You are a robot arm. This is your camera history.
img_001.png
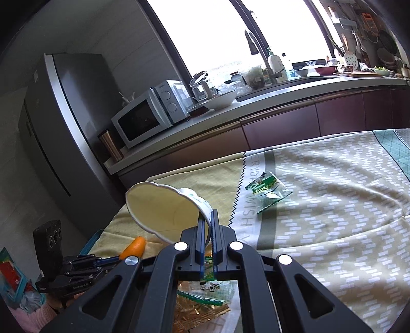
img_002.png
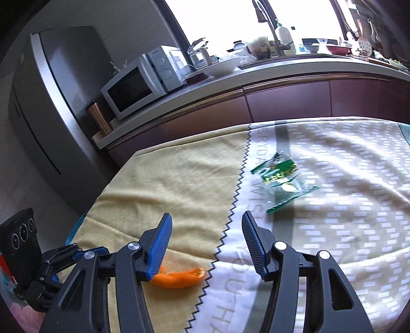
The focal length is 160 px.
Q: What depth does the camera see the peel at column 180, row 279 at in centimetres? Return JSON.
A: {"answer_cm": 13}
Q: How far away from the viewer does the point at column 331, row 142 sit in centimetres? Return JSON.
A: {"answer_cm": 18}
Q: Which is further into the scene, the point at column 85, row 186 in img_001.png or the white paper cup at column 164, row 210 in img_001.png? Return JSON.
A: {"answer": "point at column 85, row 186 in img_001.png"}
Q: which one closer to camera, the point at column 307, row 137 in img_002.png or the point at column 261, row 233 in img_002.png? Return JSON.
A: {"answer": "point at column 261, row 233 in img_002.png"}
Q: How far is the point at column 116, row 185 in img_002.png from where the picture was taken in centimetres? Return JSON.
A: {"answer_cm": 37}
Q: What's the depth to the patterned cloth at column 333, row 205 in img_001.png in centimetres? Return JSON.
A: {"answer_cm": 17}
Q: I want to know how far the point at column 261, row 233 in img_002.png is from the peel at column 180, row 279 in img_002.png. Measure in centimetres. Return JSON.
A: {"answer_cm": 10}
